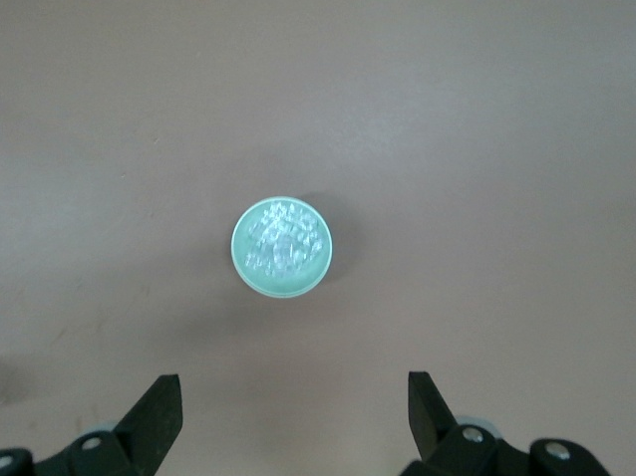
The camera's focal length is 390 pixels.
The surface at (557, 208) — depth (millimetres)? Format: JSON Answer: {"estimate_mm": 545}
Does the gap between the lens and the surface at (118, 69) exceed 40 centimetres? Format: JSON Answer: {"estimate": true}
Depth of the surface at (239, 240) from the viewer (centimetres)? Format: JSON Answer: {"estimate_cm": 52.2}
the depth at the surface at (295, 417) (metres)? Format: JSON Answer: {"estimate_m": 0.605}
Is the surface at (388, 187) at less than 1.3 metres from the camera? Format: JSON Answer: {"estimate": true}
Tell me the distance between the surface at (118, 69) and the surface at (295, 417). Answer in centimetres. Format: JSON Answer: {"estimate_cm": 57.5}
